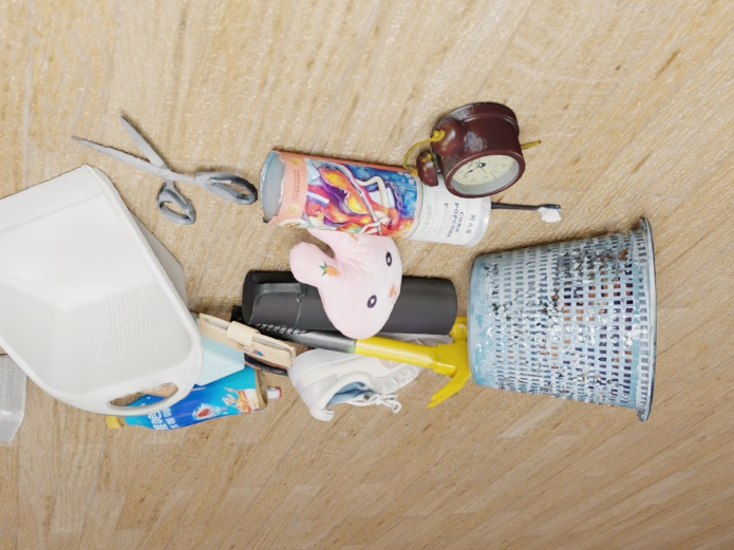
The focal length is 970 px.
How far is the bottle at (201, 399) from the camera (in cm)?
131.5
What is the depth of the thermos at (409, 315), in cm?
110.4
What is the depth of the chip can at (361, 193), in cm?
92.4
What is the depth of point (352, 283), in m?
0.983
